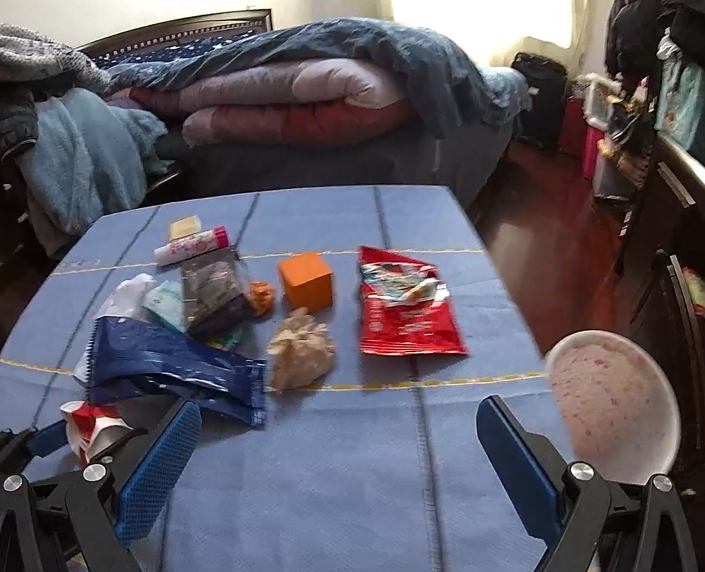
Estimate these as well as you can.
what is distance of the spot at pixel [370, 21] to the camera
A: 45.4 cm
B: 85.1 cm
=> A: 45.4 cm
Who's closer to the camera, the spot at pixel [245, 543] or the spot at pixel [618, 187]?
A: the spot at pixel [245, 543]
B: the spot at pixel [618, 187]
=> A: the spot at pixel [245, 543]
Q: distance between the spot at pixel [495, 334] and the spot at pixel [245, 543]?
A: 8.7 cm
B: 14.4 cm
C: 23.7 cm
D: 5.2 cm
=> C: 23.7 cm
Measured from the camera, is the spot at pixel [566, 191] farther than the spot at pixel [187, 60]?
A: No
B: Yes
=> B: Yes
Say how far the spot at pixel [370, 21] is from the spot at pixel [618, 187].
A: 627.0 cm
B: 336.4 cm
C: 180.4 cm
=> C: 180.4 cm
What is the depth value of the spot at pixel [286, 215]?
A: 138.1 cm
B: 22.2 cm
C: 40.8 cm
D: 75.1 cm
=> C: 40.8 cm
